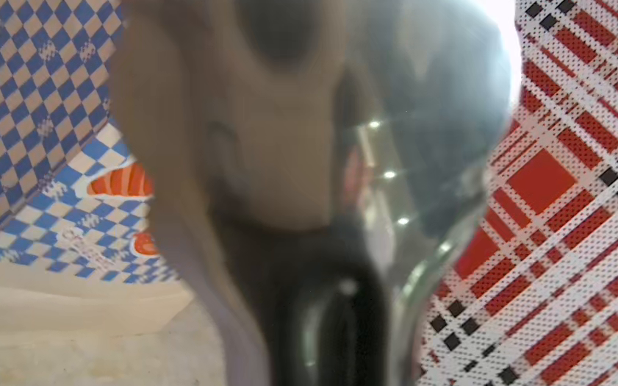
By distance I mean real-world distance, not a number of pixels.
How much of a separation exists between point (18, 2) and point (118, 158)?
0.433ft

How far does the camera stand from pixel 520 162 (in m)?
0.733

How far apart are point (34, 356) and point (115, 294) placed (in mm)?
78

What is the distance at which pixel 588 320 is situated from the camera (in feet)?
2.137

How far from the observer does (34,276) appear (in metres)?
0.358

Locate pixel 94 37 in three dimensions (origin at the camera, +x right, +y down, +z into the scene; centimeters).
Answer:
(-13.3, -9.0, 31.8)

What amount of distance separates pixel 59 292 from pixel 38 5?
194 mm

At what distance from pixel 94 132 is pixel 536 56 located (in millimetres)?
683

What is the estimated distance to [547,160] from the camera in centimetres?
71.8

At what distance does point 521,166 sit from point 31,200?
64.6 centimetres

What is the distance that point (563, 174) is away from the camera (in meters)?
0.704

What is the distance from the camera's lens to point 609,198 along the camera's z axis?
2.206 feet

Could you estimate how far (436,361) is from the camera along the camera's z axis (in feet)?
2.370

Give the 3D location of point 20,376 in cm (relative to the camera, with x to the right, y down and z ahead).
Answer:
(-22.9, 13.7, 40.4)

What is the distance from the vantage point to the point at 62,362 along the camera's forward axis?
17.52 inches

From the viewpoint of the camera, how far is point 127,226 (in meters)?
0.362

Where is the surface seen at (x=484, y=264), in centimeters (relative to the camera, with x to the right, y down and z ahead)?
(26.2, 9.9, 72.3)

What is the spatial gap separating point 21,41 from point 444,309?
61.4 centimetres
